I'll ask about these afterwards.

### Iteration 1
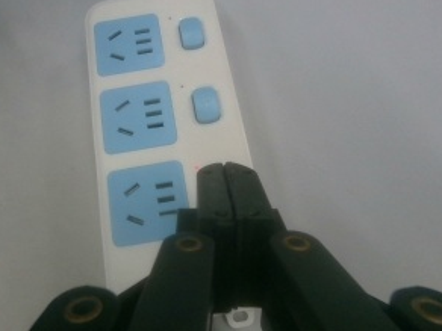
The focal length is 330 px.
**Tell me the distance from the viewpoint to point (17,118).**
about 18.2 cm

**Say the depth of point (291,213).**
about 17.4 cm

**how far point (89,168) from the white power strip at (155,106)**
about 5.4 cm


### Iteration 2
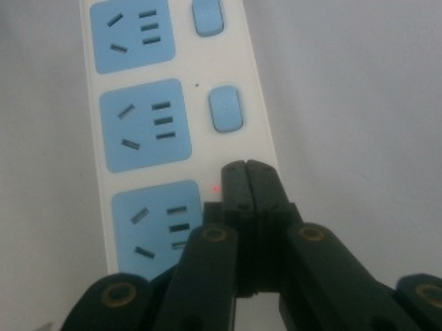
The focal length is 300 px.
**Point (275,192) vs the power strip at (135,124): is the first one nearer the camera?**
yep

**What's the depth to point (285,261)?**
about 7.5 cm

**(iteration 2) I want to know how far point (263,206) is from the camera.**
about 7.8 cm


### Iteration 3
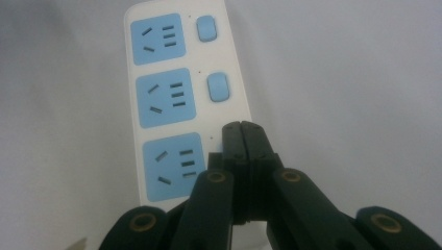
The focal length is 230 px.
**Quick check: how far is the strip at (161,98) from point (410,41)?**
about 18.9 cm

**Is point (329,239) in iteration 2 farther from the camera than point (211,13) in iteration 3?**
nope

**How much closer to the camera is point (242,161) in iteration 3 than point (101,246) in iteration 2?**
6.3 cm

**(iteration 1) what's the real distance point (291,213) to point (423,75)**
about 11.7 cm

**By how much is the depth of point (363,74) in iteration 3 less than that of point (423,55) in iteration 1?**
4.0 cm

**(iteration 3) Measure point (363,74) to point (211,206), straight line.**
about 16.2 cm

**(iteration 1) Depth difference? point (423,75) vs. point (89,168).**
about 2.7 cm

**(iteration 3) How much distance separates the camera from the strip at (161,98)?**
about 13.8 cm

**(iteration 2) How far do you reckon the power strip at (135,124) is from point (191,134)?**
about 2.3 cm

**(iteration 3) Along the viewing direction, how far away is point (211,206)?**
about 5.9 cm

